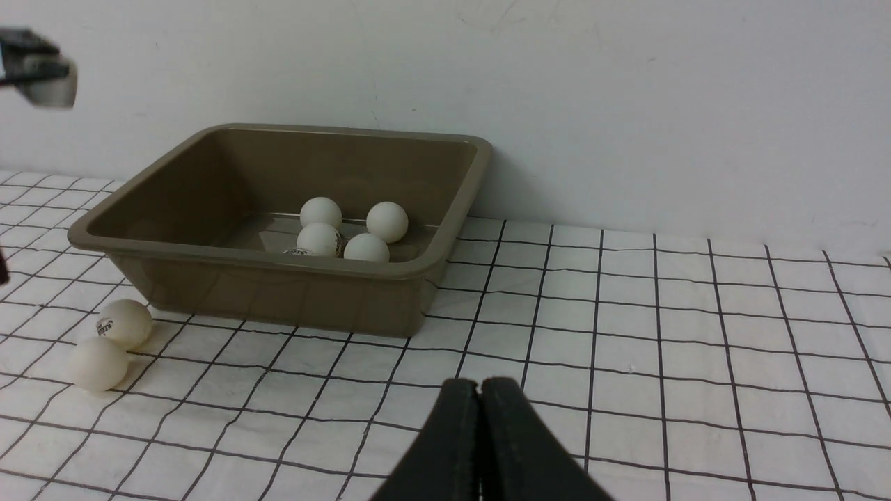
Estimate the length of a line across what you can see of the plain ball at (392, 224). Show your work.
Physical span ≈ 3.9 cm
Edges: (370, 210), (405, 232)
Span in the image = √((405 - 370)² + (232 - 210)²) = 41 px
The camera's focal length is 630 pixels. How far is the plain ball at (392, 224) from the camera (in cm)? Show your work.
Distance from the camera = focal length × physical span / span in the image = 630 × 3.9 / 41 = 59.9 cm
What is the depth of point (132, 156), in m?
0.73
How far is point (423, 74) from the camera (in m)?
0.58
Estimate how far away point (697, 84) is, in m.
0.52
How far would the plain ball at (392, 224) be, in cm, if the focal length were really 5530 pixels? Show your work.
Distance from the camera = focal length × physical span / span in the image = 5530 × 3.9 / 41 = 526.0 cm
